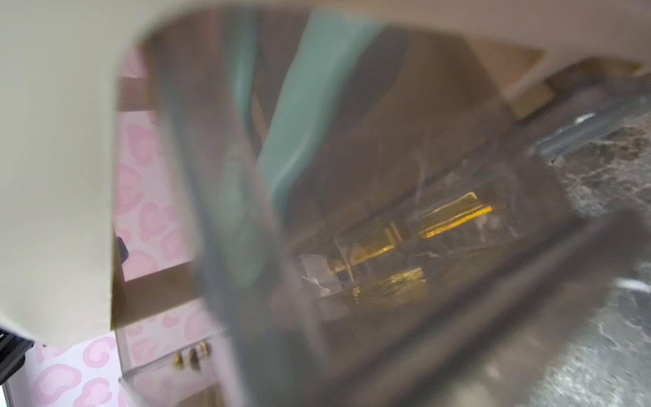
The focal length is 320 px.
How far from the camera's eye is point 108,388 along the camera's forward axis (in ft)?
1.916

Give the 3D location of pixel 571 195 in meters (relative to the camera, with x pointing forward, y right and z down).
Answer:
(0.204, 0.137, -0.006)

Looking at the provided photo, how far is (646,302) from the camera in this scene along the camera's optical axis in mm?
194

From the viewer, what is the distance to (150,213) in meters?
0.551

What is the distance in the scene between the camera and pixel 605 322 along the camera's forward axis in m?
0.208

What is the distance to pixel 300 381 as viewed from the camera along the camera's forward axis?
0.075 m

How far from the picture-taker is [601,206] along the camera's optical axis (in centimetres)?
19.6

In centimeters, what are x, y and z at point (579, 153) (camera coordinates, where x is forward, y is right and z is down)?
(19.8, 13.7, -2.8)

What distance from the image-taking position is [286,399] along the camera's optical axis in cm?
7.1

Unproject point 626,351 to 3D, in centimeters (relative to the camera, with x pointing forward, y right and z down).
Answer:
(20.5, 15.8, 7.3)

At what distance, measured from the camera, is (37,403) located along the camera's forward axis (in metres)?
0.504

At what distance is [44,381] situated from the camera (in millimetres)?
503
